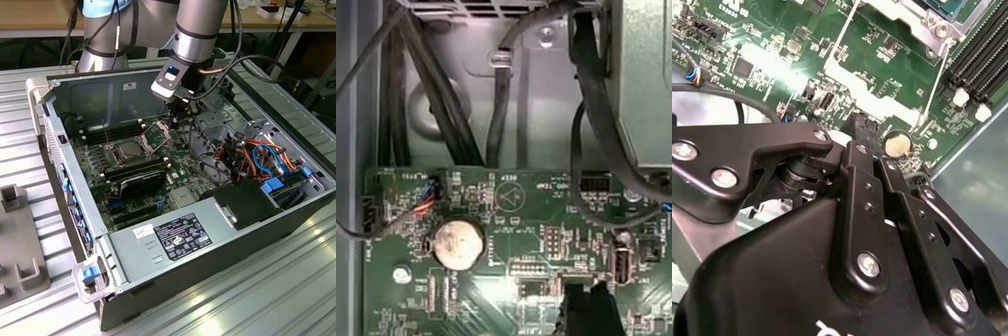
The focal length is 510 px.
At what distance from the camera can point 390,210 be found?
219mm

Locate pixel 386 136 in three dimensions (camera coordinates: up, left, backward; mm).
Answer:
(14, 50, -230)

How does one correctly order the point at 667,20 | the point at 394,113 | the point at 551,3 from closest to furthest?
the point at 667,20 → the point at 551,3 → the point at 394,113

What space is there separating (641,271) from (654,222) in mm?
21

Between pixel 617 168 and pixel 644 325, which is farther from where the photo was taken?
pixel 644 325

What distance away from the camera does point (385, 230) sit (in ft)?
0.67

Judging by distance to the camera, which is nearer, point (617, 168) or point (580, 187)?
point (617, 168)

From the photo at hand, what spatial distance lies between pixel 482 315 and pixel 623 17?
5.60 inches

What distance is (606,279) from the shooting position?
0.21m

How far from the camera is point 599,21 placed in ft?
0.48

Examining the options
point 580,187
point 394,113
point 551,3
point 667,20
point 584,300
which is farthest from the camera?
point 394,113

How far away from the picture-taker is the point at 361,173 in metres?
0.22

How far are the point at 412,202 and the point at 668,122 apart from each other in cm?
12.4

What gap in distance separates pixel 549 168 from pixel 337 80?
0.09 metres

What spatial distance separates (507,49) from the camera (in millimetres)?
218

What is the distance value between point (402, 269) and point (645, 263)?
100 mm

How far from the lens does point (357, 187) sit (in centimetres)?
21.3

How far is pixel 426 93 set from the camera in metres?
0.22

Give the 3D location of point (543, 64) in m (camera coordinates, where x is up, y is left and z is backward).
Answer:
(0.046, -0.017, -0.221)

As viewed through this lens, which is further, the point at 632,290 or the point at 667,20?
the point at 632,290

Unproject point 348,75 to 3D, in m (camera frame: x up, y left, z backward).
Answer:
(0.033, 0.055, -0.187)

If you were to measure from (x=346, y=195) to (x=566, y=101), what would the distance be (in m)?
0.10

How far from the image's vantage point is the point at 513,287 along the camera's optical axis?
0.711 ft
